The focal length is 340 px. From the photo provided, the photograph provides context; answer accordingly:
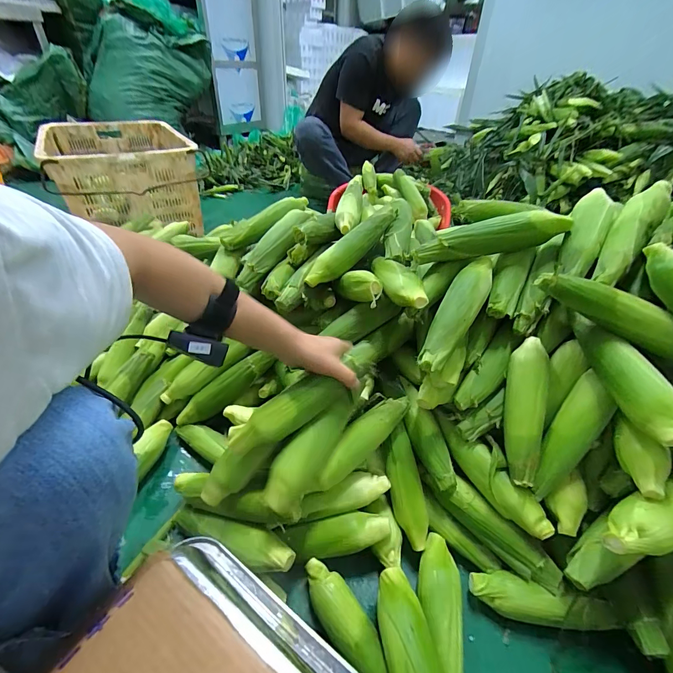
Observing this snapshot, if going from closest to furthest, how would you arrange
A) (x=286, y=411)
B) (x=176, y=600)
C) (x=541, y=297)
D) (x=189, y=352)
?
(x=176, y=600)
(x=189, y=352)
(x=286, y=411)
(x=541, y=297)

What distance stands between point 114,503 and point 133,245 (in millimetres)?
254

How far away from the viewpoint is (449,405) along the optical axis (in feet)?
1.962

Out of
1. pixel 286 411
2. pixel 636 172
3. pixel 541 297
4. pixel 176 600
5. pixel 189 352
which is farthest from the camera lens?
pixel 636 172

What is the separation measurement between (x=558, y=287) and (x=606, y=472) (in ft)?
0.887

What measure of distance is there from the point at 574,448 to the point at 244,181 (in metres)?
2.244

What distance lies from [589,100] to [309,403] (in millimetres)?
1972

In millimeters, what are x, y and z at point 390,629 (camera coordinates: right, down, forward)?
(67, 362, 425)

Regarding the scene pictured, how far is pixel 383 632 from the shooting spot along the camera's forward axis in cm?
42.8

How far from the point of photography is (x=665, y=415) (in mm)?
390

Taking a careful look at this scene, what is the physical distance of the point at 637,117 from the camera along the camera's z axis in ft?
4.883

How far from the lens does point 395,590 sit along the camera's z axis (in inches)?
18.12

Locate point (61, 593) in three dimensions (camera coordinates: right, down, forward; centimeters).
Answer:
(-21.4, 20.0, 26.8)

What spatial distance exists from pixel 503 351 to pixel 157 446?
0.654 meters

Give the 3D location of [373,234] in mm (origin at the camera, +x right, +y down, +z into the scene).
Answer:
(72, -197, 670)

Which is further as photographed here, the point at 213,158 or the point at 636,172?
the point at 213,158

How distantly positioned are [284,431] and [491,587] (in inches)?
14.53

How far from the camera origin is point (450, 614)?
0.446 metres

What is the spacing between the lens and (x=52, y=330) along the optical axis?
20.0 centimetres

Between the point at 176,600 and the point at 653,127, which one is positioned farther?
the point at 653,127

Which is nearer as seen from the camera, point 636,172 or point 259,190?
point 636,172

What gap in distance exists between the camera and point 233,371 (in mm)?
687

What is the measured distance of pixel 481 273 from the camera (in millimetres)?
556
